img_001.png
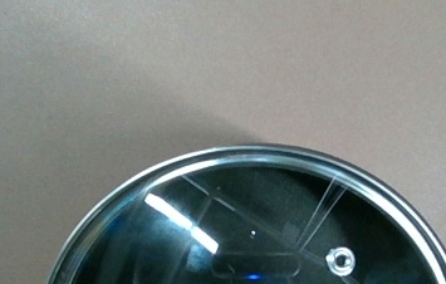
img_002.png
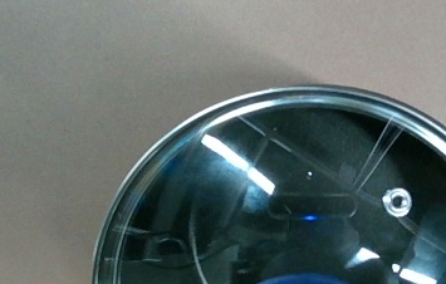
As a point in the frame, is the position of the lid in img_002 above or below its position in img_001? Above
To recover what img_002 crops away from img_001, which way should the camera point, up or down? Up
